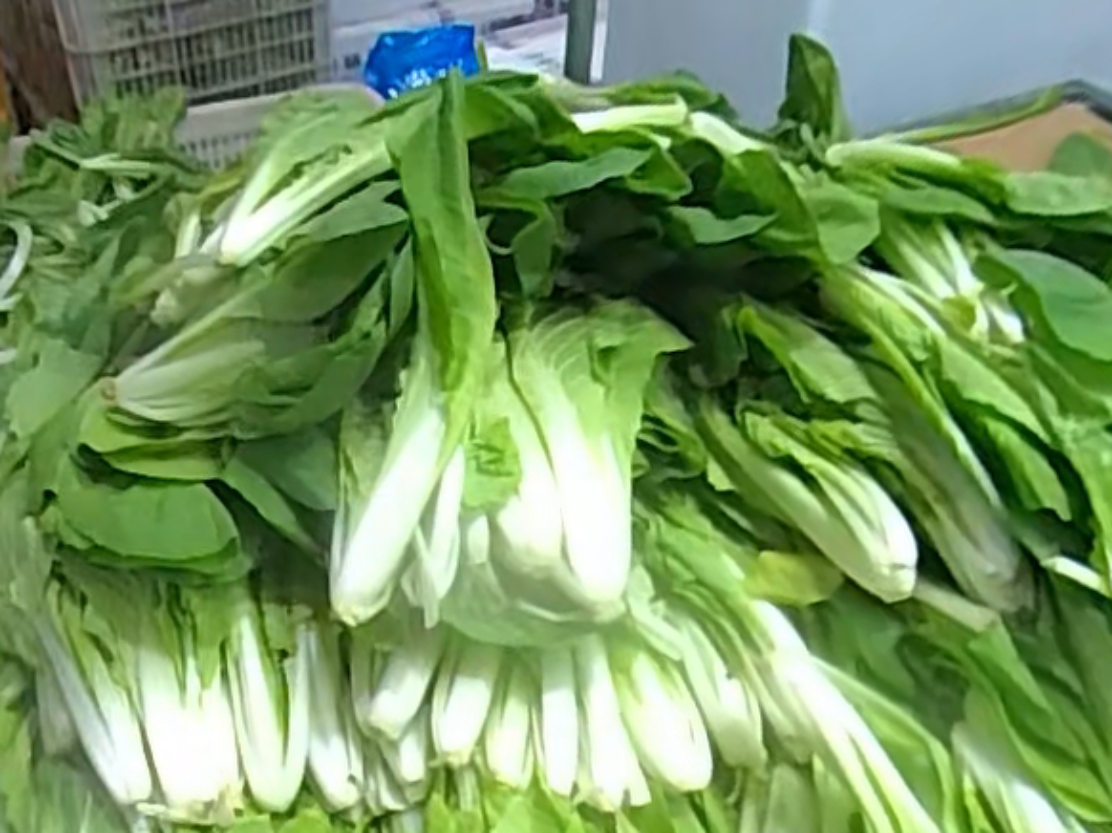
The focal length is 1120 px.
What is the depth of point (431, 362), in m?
0.398
